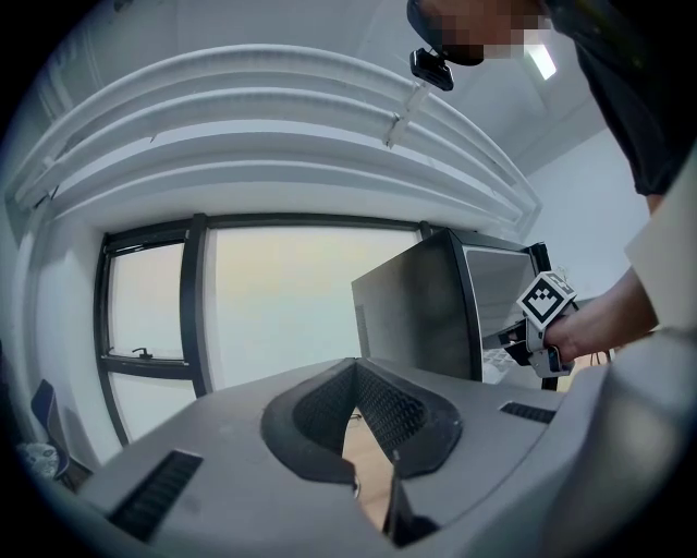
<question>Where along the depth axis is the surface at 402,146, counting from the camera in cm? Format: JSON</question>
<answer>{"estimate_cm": 77.6}</answer>
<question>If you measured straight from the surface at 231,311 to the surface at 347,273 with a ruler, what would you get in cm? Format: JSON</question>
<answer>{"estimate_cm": 73.2}</answer>
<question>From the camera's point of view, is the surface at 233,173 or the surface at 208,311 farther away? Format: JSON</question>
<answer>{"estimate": "surface at 208,311"}</answer>
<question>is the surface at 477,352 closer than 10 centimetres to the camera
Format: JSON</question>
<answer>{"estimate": false}</answer>
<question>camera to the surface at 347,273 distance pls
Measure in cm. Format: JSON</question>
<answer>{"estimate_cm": 105.9}</answer>
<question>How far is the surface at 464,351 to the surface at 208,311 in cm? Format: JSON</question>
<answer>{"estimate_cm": 111.1}</answer>
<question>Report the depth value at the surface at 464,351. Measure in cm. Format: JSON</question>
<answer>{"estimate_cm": 15.9}</answer>
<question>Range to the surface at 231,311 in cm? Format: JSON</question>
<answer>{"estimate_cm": 79.0}</answer>
